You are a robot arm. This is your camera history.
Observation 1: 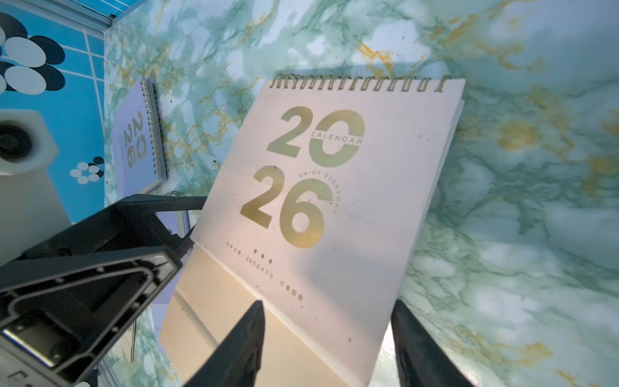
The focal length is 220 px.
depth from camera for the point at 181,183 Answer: As far as I can tell, the point at 181,183 is 286 millimeters from the camera.
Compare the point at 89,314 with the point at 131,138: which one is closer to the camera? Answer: Between the point at 89,314 and the point at 131,138, the one more in the foreground is the point at 89,314.
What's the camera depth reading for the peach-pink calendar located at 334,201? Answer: The depth of the peach-pink calendar located at 334,201 is 115 millimeters.
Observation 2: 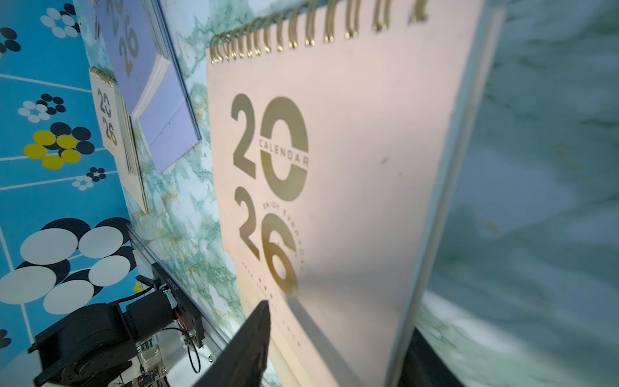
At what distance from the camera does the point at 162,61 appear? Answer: In camera coordinates, the point at 162,61 has a depth of 203 millimeters.
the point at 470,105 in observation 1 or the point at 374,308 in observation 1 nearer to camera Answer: Out of the point at 470,105 in observation 1 and the point at 374,308 in observation 1, closest to the camera is the point at 374,308 in observation 1.
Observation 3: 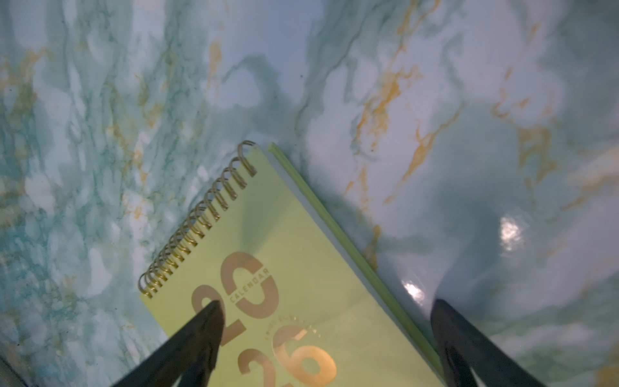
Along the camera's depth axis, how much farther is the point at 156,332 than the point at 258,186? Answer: Compared with the point at 258,186, the point at 156,332 is farther from the lens by 84 millimeters.
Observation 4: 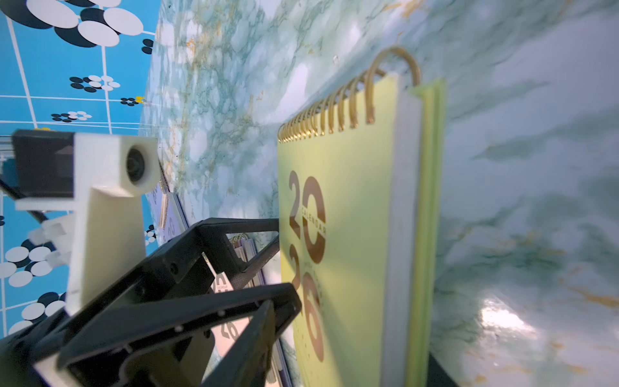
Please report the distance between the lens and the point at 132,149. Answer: The point at 132,149 is at a depth of 125 millimeters.
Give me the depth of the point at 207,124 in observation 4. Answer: In camera coordinates, the point at 207,124 in observation 4 has a depth of 278 millimeters.
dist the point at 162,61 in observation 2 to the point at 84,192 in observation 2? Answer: As the crow flies, the point at 162,61 in observation 2 to the point at 84,192 in observation 2 is 509 millimeters.
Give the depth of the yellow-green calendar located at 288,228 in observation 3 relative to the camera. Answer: Along the camera's viewing axis, the yellow-green calendar located at 288,228 in observation 3 is 93 millimeters out.
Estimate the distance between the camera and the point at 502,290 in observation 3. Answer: From the lens, the point at 502,290 in observation 3 is about 82 millimeters away.
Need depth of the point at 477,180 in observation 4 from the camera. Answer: Relative to the camera, the point at 477,180 in observation 4 sits at a depth of 97 millimeters.
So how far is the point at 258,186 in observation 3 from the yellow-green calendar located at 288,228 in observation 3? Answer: Measured in 3D, the distance from the point at 258,186 in observation 3 to the yellow-green calendar located at 288,228 in observation 3 is 21 millimeters.
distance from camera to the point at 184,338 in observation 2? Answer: The point at 184,338 in observation 2 appears at a camera distance of 392 millimeters.
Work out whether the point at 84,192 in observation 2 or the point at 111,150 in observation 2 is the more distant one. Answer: In terms of distance to the camera, between the point at 84,192 in observation 2 and the point at 111,150 in observation 2 the larger belongs to the point at 84,192 in observation 2.
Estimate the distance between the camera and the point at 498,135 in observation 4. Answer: The depth of the point at 498,135 in observation 4 is 91 millimeters.
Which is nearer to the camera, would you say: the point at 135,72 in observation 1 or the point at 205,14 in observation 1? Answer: Looking at the point at 135,72 in observation 1 and the point at 205,14 in observation 1, what sits nearer the lens is the point at 205,14 in observation 1.
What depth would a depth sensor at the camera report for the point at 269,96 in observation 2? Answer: In camera coordinates, the point at 269,96 in observation 2 has a depth of 88 millimeters.
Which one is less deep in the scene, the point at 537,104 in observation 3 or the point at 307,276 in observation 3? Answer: Of the point at 307,276 in observation 3 and the point at 537,104 in observation 3, the one nearer the lens is the point at 537,104 in observation 3.
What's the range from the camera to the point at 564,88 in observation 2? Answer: The image puts the point at 564,88 in observation 2 at a depth of 65 millimeters.
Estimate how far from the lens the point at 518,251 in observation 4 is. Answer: Relative to the camera, the point at 518,251 in observation 4 sits at a depth of 91 millimeters.
